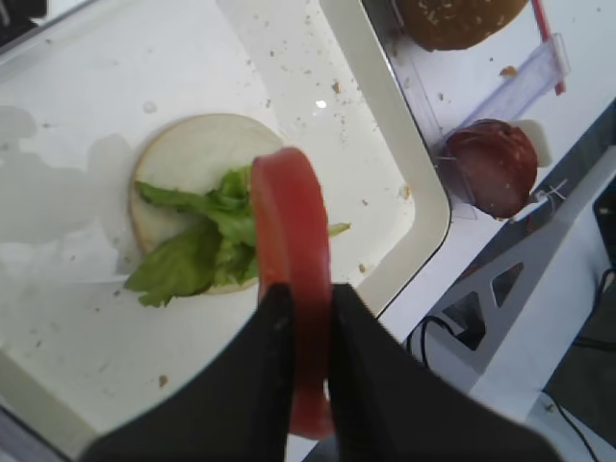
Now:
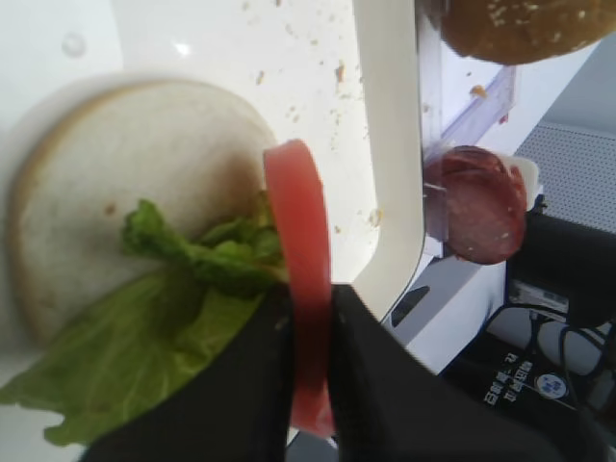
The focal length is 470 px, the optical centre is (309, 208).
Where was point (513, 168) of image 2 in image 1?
[516, 129]
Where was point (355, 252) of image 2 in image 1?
[392, 220]
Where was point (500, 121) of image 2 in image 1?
[556, 92]
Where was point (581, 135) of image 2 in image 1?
out of view
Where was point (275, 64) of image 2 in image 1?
[277, 92]
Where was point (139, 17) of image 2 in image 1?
[180, 85]
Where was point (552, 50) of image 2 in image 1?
[484, 29]
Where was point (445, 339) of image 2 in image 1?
[556, 314]
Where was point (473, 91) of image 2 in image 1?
[503, 73]
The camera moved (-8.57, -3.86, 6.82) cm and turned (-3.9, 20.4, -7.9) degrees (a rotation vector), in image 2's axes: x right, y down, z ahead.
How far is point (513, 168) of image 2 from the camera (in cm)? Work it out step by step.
Match in image 1: (516, 129)
Lens distortion: small
Without the rotation = (516, 129) rotated by (3.9, -20.4, 7.9) degrees = (348, 120)
Shift in x = 348 - 513 = -165 px
Pixels from centre = 348 - 309 = 39 px
Depth = (focal length × move right - pixels from centre × move ahead) / shift = (470 × (-8.57) - 39 × 6.82) / (-165) = (-4027.9 - 265.98) / (-165) = -4293.88 / (-165) = 26.0 cm
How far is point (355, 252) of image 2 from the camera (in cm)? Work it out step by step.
Match in image 1: (392, 220)
Lens distortion: small
Without the rotation = (392, 220) rotated by (3.9, -20.4, 7.9) degrees = (223, 187)
Shift in x = 223 - 355 = -132 px
Pixels from centre = 223 - 309 = -86 px
Depth = (focal length × move right - pixels from centre × move ahead) / shift = (470 × (-8.57) - (-86) × 6.82) / (-132) = (-4027.9 - (-586.52)) / (-132) = -3441.38 / (-132) = 26.1 cm
